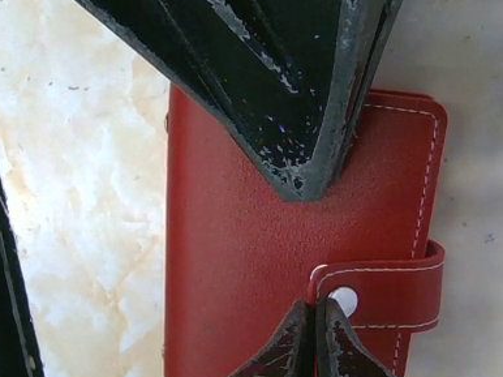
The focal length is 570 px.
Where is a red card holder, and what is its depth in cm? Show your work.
Location: (263, 252)
Opposite edges: (167, 247), (443, 252)
Size in the image = √((443 - 167)² + (252 - 247)²) = 276 px
Real size ≈ 7.8 cm
Depth = focal length · real size / size in the image = 570 · 7.8 / 276 = 16.1 cm
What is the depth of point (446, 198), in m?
0.167
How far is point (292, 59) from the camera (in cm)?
10.8
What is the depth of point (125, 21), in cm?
10.6
